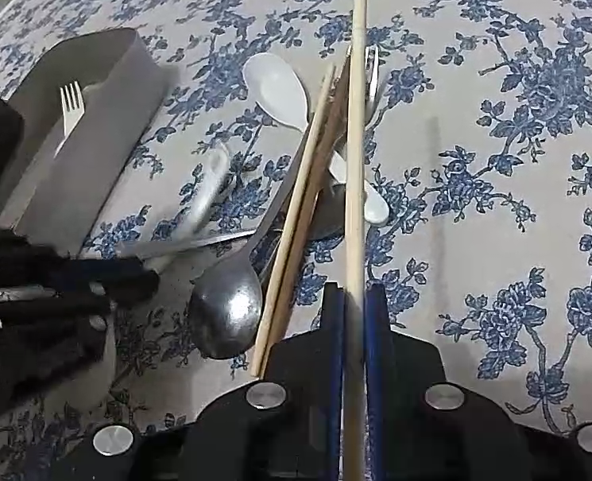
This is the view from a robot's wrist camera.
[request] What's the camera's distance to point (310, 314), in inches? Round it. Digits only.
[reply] 9
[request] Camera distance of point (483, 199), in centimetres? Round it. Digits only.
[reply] 23
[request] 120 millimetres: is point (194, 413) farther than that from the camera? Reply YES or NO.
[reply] YES.
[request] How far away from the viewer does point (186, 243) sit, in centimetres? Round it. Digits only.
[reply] 28
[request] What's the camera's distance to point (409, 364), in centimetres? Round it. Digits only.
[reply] 9
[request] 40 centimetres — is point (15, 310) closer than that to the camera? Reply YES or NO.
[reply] YES.
